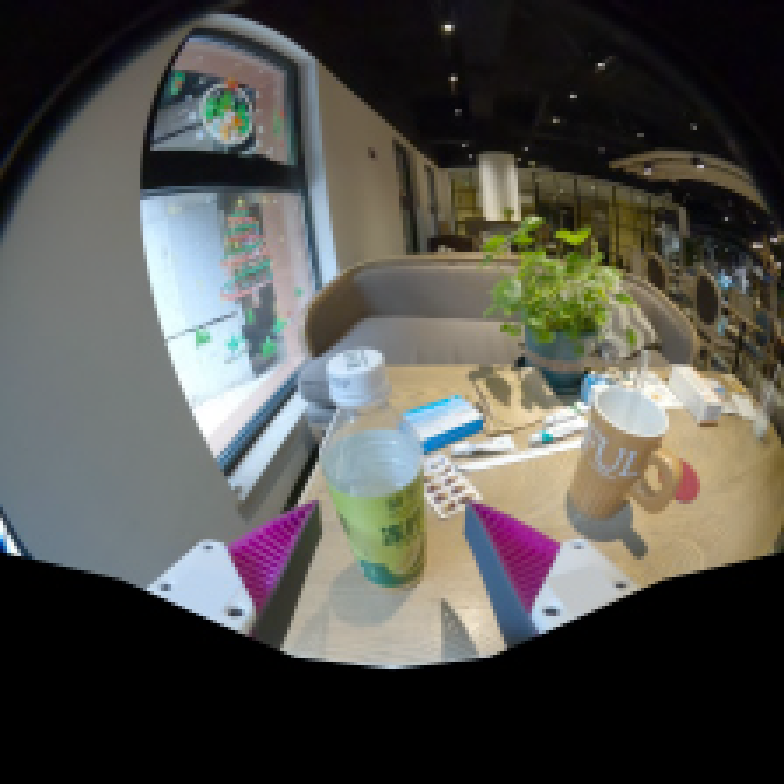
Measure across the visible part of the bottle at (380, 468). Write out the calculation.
Real size ≈ 5.5 cm
Edges: (324, 471), (421, 467)
Apparent size = √((421 - 324)² + (471 - 467)²) = 97 px
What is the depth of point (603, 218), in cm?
431.8
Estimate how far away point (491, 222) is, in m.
3.739
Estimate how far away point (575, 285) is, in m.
0.393
